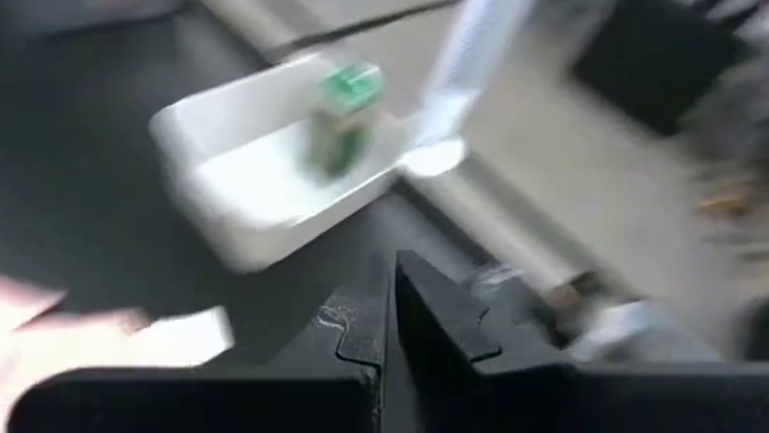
In real life, the green-lidded jar seen at (345,116) is about 11.0 centimetres long.
From the viewpoint of this photo, the green-lidded jar seen at (345,116) is 38.4 centimetres away.
The span of the green-lidded jar seen at (345,116) from edge to edge is 5.6 centimetres.
